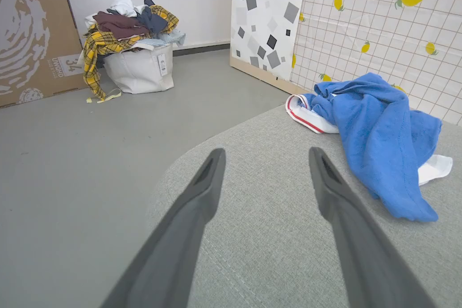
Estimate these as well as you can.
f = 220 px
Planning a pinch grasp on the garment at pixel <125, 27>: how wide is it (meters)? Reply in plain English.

Best guess: 0.104 m.

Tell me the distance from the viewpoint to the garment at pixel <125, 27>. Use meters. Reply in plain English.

0.982 m or so.

